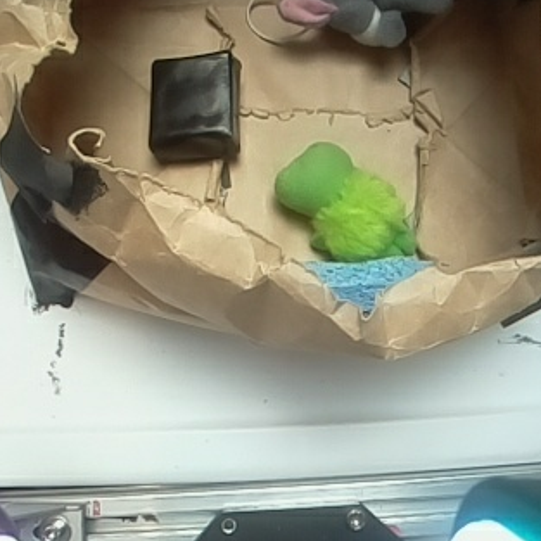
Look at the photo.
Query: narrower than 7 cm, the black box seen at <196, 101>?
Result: Yes
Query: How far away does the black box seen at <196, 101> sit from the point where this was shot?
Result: 272 mm
